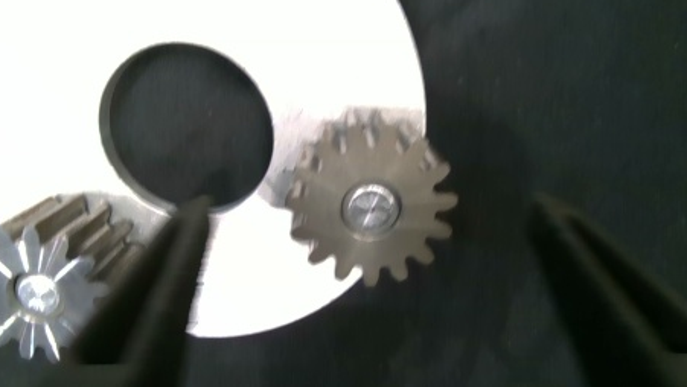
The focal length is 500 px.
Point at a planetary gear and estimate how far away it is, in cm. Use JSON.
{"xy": [372, 207], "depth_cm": 12.8}
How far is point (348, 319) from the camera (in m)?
0.17
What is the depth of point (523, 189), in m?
0.15
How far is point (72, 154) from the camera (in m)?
0.15
